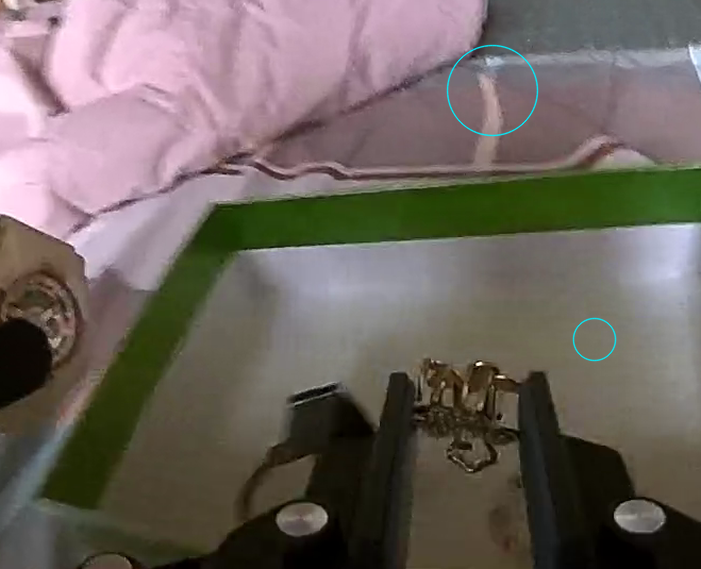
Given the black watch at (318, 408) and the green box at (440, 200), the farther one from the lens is the green box.
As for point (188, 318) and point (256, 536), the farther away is point (188, 318).
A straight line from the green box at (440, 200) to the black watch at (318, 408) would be 138 mm long.
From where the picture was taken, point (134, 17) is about 566 mm away.
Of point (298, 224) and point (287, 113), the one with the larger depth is point (287, 113).
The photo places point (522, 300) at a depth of 338 mm.
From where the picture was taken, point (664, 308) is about 304 mm away.
